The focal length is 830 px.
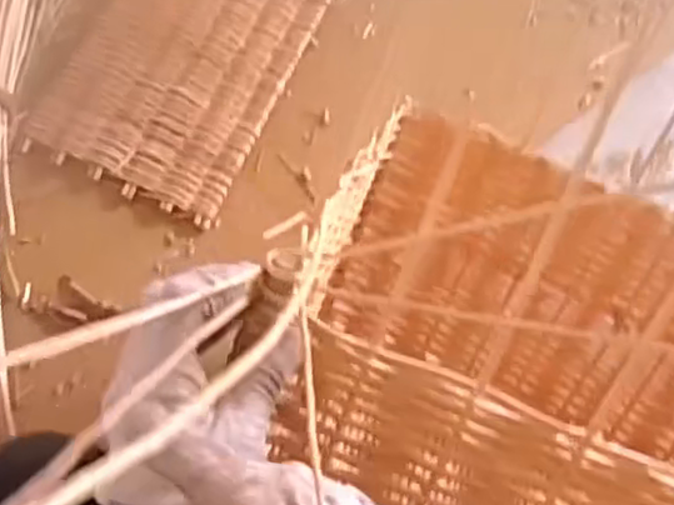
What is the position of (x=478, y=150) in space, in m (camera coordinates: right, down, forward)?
(0.139, -0.102, 0.840)

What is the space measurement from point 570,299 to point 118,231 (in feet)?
1.634

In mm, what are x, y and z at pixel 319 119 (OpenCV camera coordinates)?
(-24, -173, 1070)

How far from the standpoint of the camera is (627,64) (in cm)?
120.4

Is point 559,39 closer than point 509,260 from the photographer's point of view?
No

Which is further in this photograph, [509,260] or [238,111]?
[238,111]

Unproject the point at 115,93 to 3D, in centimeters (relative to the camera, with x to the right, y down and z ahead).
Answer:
(-27.7, -19.9, 101.2)

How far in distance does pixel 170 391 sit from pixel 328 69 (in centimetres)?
79.8

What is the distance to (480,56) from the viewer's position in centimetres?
118.3

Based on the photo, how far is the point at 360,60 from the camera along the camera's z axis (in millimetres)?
1125

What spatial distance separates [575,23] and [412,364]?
948 mm

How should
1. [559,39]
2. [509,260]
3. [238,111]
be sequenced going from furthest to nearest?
[559,39] > [238,111] > [509,260]

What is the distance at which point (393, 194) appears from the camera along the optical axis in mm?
836

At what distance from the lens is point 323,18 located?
114.2 cm

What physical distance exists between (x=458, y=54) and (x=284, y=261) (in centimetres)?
82.7

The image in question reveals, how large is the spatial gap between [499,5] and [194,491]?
1.086 meters

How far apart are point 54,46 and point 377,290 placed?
1.644ft

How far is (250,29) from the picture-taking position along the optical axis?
3.614ft

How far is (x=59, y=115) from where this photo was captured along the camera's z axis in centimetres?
98.4

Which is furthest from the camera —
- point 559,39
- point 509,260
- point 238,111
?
point 559,39

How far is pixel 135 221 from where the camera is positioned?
0.957m

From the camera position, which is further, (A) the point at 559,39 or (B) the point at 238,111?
(A) the point at 559,39

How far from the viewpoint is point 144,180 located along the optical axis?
0.974 meters
